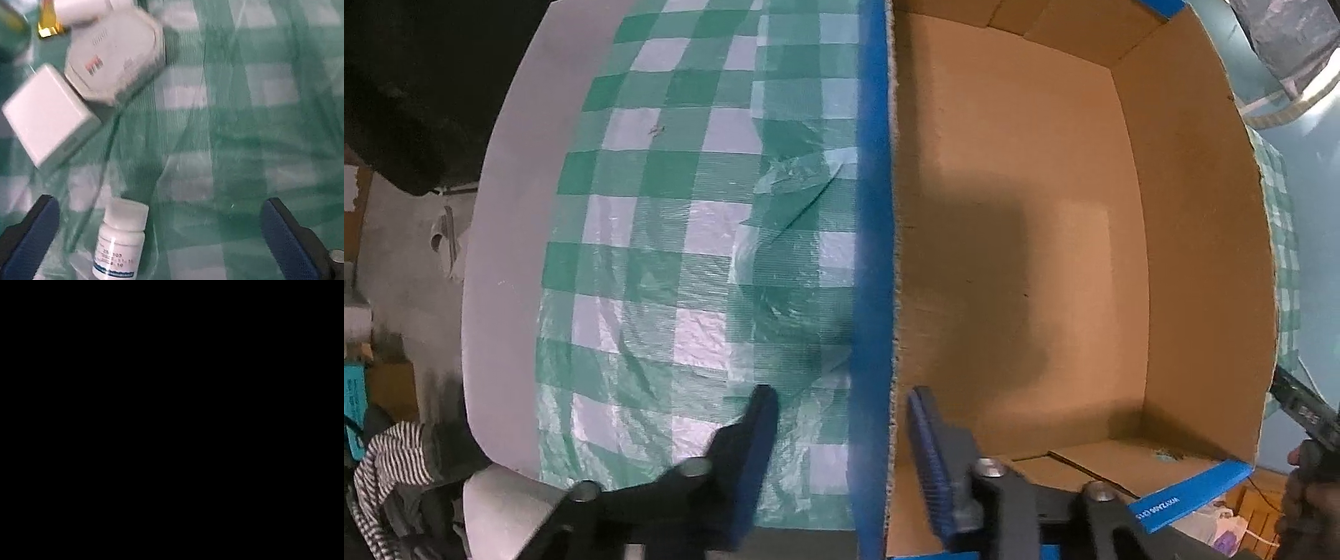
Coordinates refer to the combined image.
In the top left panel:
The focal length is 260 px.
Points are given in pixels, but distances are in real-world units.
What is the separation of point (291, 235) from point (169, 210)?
0.300ft

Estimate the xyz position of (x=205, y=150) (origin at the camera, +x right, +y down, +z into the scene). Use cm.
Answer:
(2.1, 0.6, 16.6)

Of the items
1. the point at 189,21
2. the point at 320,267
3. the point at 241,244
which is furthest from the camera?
the point at 189,21

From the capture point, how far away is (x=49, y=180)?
167 mm

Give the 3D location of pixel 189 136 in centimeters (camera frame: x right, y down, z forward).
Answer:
(1.2, -0.2, 16.7)

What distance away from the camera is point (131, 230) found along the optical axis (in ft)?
0.474

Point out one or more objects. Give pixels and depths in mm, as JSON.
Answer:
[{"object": "small white pill bottle", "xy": [122, 247], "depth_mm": 139}, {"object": "white square box", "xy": [50, 114], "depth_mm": 147}, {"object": "octagonal white box", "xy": [118, 56], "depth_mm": 156}]

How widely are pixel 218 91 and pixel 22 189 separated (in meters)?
0.155

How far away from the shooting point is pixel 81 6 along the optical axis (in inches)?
6.16

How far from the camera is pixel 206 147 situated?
6.53 inches

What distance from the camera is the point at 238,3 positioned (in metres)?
0.177

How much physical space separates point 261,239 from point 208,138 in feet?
0.247

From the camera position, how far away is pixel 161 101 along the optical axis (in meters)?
0.171

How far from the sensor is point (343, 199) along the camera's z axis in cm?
15.4

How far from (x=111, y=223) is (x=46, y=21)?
0.511 feet

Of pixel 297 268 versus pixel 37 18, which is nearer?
pixel 297 268

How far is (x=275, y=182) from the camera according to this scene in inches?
6.31
